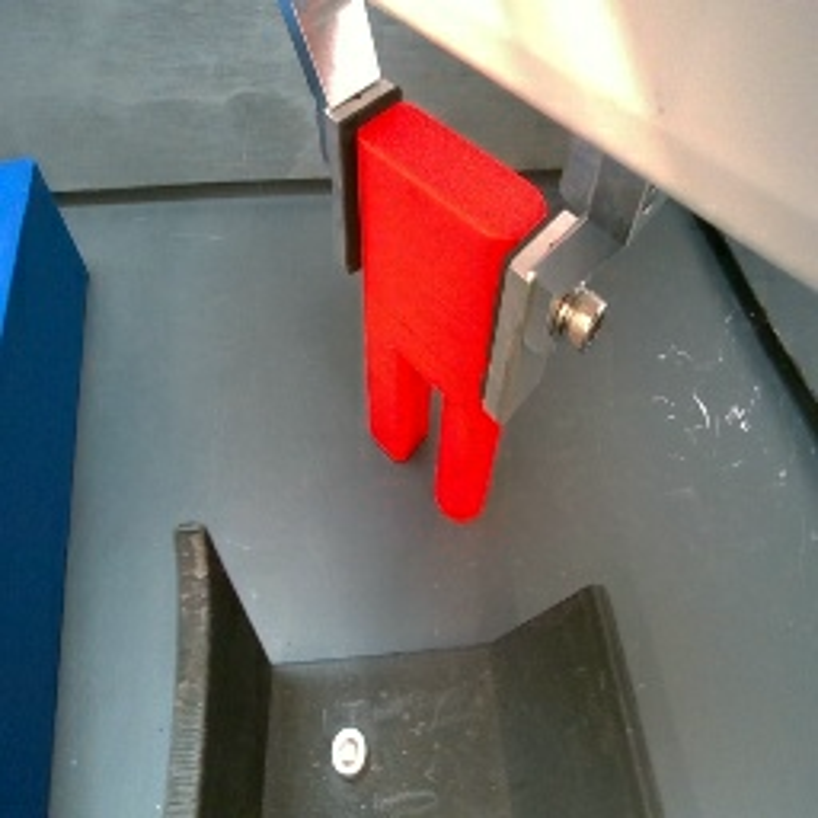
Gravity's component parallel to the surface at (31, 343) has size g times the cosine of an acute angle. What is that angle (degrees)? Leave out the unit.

1

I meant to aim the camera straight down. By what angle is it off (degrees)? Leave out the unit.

39

